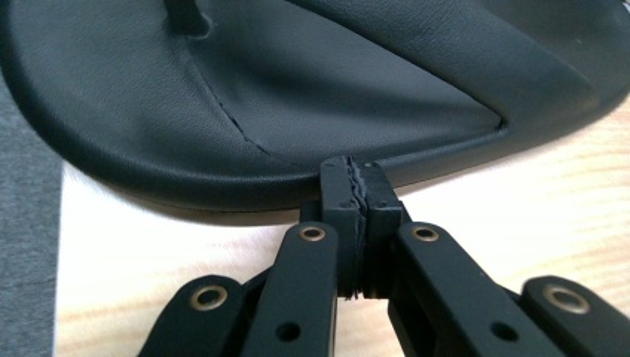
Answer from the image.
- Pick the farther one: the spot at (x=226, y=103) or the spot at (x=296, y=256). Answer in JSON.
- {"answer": "spot at (x=226, y=103)"}
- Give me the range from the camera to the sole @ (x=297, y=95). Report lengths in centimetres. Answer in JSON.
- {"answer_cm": 12.2}
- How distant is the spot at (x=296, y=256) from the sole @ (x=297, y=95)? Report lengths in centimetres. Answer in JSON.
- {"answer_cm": 7.4}
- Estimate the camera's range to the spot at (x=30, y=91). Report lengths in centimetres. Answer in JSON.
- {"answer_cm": 9.3}
